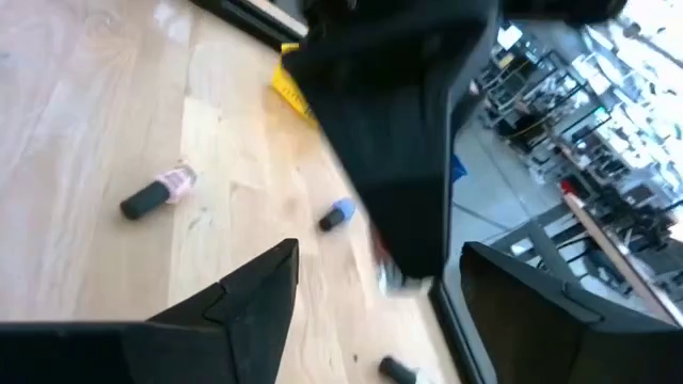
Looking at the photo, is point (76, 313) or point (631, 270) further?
point (631, 270)

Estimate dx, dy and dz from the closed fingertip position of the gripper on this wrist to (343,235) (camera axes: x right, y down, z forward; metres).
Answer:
(-0.011, 0.025, 0.269)

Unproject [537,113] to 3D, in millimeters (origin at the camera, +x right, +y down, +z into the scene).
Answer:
(2852, -1202, 5038)

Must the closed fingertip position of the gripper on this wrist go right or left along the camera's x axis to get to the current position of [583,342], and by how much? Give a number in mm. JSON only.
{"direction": "right", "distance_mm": 29}

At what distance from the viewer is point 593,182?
179.67 inches

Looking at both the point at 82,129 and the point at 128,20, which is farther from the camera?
the point at 128,20

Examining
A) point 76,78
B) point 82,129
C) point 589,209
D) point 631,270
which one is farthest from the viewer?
point 589,209

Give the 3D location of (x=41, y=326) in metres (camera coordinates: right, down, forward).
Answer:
(-0.031, 0.014, 0.035)

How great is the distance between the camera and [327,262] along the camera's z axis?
1.103ft

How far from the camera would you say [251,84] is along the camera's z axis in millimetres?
441

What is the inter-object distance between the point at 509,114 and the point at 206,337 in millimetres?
5983

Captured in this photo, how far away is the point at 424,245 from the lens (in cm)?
10.1

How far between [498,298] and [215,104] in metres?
0.357

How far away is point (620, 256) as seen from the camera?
79.39 inches

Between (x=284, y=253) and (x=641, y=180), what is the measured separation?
549.2 cm

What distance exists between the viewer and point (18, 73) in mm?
243

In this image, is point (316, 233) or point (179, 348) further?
point (316, 233)

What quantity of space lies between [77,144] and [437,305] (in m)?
0.378

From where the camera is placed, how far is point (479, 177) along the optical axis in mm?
4088

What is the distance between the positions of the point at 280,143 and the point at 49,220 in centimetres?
23.9

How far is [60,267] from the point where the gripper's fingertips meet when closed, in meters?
0.189

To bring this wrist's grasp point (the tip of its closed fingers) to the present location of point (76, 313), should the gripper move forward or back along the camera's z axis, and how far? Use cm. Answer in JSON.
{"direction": "forward", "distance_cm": 7.5}

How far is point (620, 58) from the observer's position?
14.065ft

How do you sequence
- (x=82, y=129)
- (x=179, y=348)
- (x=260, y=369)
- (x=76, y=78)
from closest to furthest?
1. (x=179, y=348)
2. (x=260, y=369)
3. (x=82, y=129)
4. (x=76, y=78)

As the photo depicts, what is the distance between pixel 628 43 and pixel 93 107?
224.89 inches

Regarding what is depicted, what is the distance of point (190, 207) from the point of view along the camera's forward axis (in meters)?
0.271

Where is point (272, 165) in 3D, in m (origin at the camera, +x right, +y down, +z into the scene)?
(-0.075, -0.032, 0.370)
